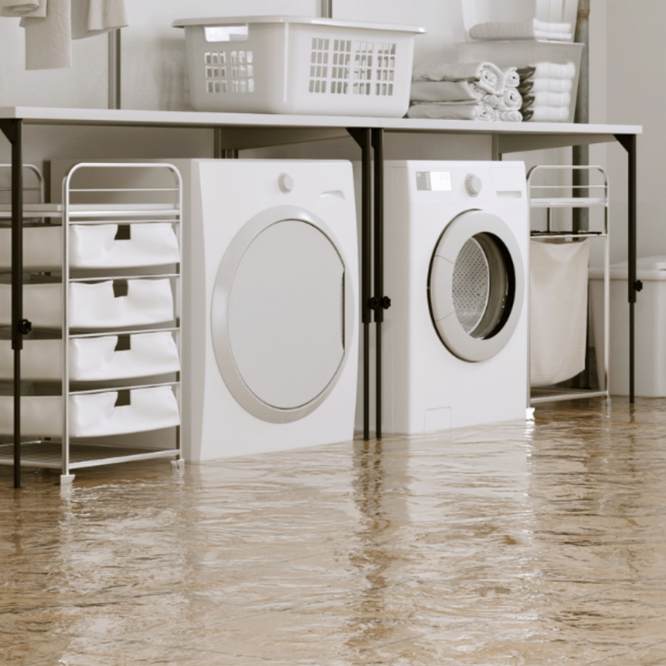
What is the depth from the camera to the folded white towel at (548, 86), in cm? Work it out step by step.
Edges: (518, 87), (572, 85)
True size across the view ≈ 19.5 cm
Apparent size = sqrt((572 - 518)^2 + (87 - 85)^2) = 54 px
Focal length ≈ 2400 px
Depth = focal length * true size / apparent size = 2400 * 19.5 / 54 = 866.7 cm
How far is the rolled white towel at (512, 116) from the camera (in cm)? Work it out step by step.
Edges: (499, 115), (522, 115)
True size across the view ≈ 8.3 cm
Apparent size = 522 - 499 = 23 px
Depth = focal length * true size / apparent size = 2400 * 8.3 / 23 = 866.1 cm
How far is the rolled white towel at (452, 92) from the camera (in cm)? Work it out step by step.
Edges: (410, 94), (486, 92)
True size across the view ≈ 26.7 cm
Apparent size = sqrt((486 - 410)^2 + (94 - 92)^2) = 76 px
Depth = focal length * true size / apparent size = 2400 * 26.7 / 76 = 843.2 cm
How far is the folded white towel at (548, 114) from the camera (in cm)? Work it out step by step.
Edges: (521, 113), (568, 114)
True size across the view ≈ 16.9 cm
Apparent size = sqrt((568 - 521)^2 + (114 - 113)^2) = 47 px
Depth = focal length * true size / apparent size = 2400 * 16.9 / 47 = 863.0 cm
